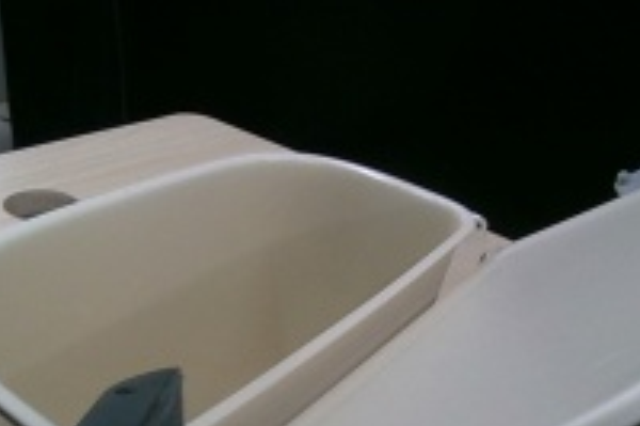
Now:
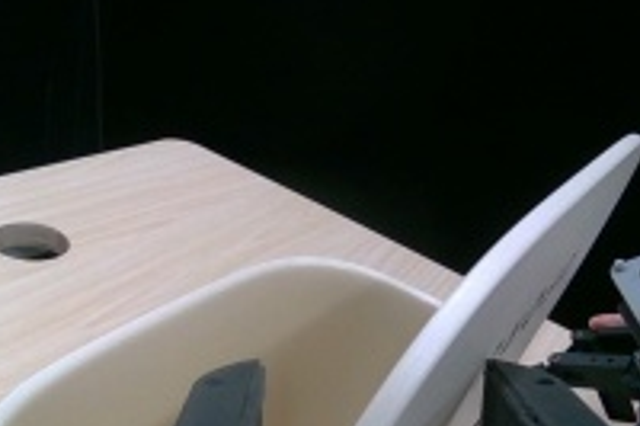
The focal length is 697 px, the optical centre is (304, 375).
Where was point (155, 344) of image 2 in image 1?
[126, 219]
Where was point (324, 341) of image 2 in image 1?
[308, 238]
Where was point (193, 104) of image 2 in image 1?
[213, 95]
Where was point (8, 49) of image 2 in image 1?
[32, 55]
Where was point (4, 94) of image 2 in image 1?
[31, 99]
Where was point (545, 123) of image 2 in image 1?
[564, 84]
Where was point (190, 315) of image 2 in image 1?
[162, 195]
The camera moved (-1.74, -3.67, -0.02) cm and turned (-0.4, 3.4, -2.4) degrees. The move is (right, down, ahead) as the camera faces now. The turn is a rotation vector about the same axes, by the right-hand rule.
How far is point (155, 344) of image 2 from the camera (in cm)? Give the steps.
In image 1: (126, 219)
Lens distortion: small
Corrected for the turn = (126, 219) rotated by (0.4, -3.4, 2.4) degrees = (88, 203)
Parallax in y = 203 - 344 = -141 px
Pixels from centre = 203 - 375 = -172 px
Depth = (focal length * move down - pixels from centre * move ahead) / parallax = (697 * (-3.67) - (-172) * (-0.02)) / (-141) = (-2557.99 - 3.44) / (-141) = -2561.43 / (-141) = 18.2 cm
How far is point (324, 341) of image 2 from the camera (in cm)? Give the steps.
In image 1: (308, 238)
Lens distortion: small
Corrected for the turn = (308, 238) rotated by (0.4, -3.4, 2.4) degrees = (272, 232)
Parallax in y = 232 - 341 = -109 px
Pixels from centre = 232 - 375 = -143 px
Depth = (focal length * move down - pixels from centre * move ahead) / parallax = (697 * (-3.67) - (-143) * (-0.02)) / (-109) = (-2557.99 - 2.86) / (-109) = -2560.85 / (-109) = 23.5 cm
